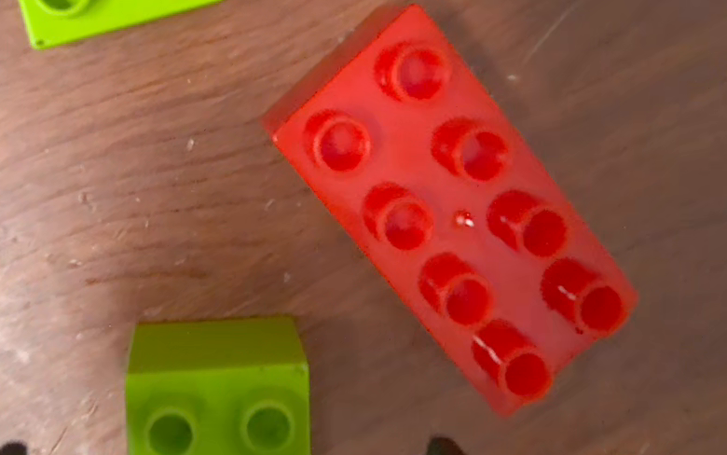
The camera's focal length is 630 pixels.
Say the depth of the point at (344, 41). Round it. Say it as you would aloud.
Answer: five inches
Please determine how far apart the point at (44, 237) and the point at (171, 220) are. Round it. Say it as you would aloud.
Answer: one inch
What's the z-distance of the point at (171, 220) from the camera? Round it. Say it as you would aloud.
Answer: five inches
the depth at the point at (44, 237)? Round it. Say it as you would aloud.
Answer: four inches
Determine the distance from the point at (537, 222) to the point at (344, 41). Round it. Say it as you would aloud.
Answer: two inches
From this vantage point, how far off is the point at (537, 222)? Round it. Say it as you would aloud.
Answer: five inches
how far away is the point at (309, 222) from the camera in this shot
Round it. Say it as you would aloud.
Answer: five inches
